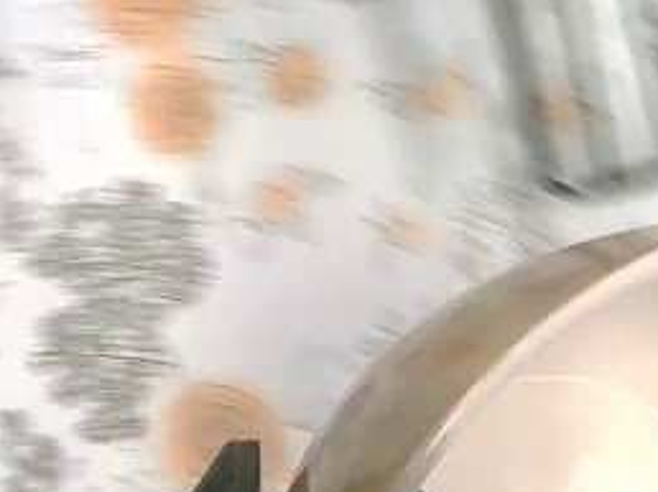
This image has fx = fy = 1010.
Prompt: The point at 110,154 closer than 50 centimetres to the lens?
(A) Yes
(B) No
Response: A

Prompt: Between the point at 297,342 and the point at 144,161, what's the distance?
(A) 15.1 centimetres
(B) 7.4 centimetres
Response: B

Prompt: Give the depth of the point at 521,452 relative to the camera.
(A) 33.5 centimetres
(B) 17.0 centimetres
Response: B

Prompt: The point at 266,144 — depth?
(A) 19.7 centimetres
(B) 48.6 centimetres
(C) 30.9 centimetres
Response: C

Prompt: Range to the point at 516,195?
(A) 15.0 centimetres
(B) 58.5 centimetres
(C) 29.6 centimetres
(D) 7.6 centimetres
Response: C

Prompt: Give the 3D distance separating the point at 521,452 and the point at 110,154.
(A) 33.8 centimetres
(B) 19.1 centimetres
Response: B

Prompt: Could you tell me how far apart the point at 266,144 and the point at 483,189 really are?
(A) 6.7 centimetres
(B) 1.8 centimetres
(C) 4.3 centimetres
(D) 2.8 centimetres
Response: A

